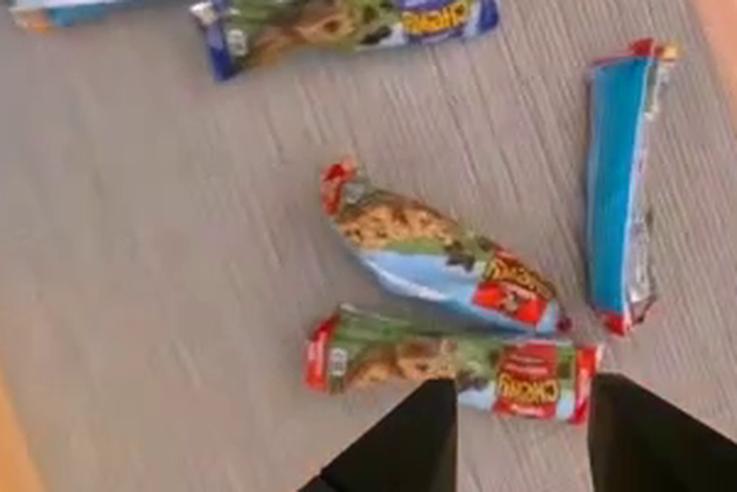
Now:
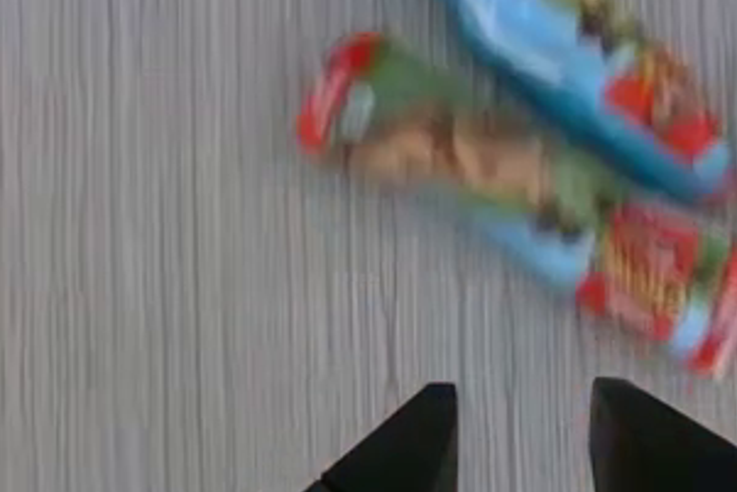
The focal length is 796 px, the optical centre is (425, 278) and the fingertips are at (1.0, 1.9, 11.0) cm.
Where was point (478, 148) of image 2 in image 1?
[413, 360]
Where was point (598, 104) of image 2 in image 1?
[473, 305]
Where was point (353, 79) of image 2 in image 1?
[329, 343]
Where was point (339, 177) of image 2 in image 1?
[339, 401]
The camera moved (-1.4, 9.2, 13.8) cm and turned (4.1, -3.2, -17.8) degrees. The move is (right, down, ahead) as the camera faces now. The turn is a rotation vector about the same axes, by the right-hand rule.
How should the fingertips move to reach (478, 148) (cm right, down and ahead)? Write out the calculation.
Same point in image 1: (413, 360)
Lens distortion: small
Corrected for the turn = (413, 360) rotated by (-4.1, 3.2, 17.8) degrees = (423, 416)
Shift in y = 416 - 148 = 268 px
Pixels from centre = 416 - 278 = 138 px
Depth = (focal length * move down - pixels from centre * move ahead) / shift = (796 * 9.2 - 138 * 13.8) / 268 = (7323.2 - 1904.4) / 268 = 5418.8 / 268 = 20.2 cm
Right of the camera = (x - centre x) * depth / focal length = (478 - 425) * 20.2 / 796 = 1.3 cm
Down from the camera = (y - centre y) * depth / focal length = (148 - 278) * 20.2 / 796 = -3.3 cm
From the fingertips = (right, down, depth) - fingertips = (1.3, -3.3, 20.2) - (1.0, 1.9, 11.0) = (0.3, -5.2, 9.2) cm
Is that point where the fingertips would close? no
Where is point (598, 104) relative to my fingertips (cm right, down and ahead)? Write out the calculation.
Same point in image 1: (473, 305)
Lens distortion: small
Corrected for the turn = (473, 305) rotated by (-4.1, 3.2, 17.8) degrees = (498, 382)
Shift in y = 382 - 104 = 278 px
Pixels from centre = 382 - 278 = 104 px
Depth = (focal length * move down - pixels from centre * move ahead) / shift = (796 * 9.2 - 104 * 13.8) / 278 = (7323.2 - 1435.2) / 278 = 5888 / 278 = 21.2 cm
Right of the camera = (x - centre x) * depth / focal length = (598 - 425) * 21.2 / 796 = 4.6 cm
Down from the camera = (y - centre y) * depth / focal length = (104 - 278) * 21.2 / 796 = -4.6 cm
From the fingertips = (right, down, depth) - fingertips = (4.6, -4.6, 21.2) - (1.0, 1.9, 11.0) = (3.6, -6.5, 10.2) cm
Is that point where the fingertips would close? no
